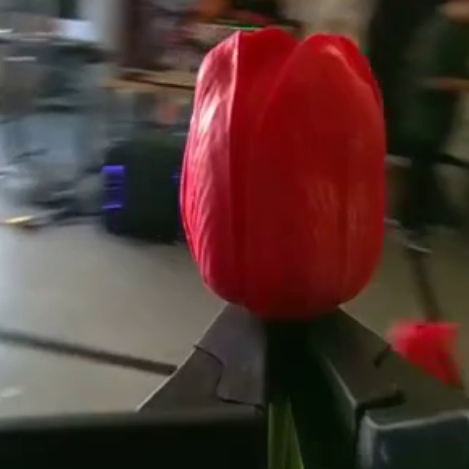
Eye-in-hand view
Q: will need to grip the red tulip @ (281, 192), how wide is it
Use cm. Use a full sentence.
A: Measured across, the red tulip @ (281, 192) comes to 3cm.
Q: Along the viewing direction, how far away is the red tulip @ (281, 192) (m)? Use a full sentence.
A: Relative to the camera, the red tulip @ (281, 192) sits at a depth of 0.08m.
